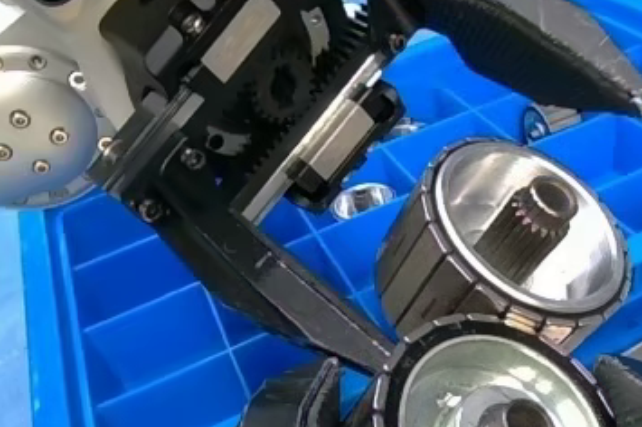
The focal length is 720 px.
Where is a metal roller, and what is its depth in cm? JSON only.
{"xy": [498, 234], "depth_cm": 11.0}
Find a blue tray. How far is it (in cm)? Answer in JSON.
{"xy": [103, 275], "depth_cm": 32.6}
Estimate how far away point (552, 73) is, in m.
0.129
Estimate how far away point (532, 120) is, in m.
0.361
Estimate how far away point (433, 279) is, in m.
0.110
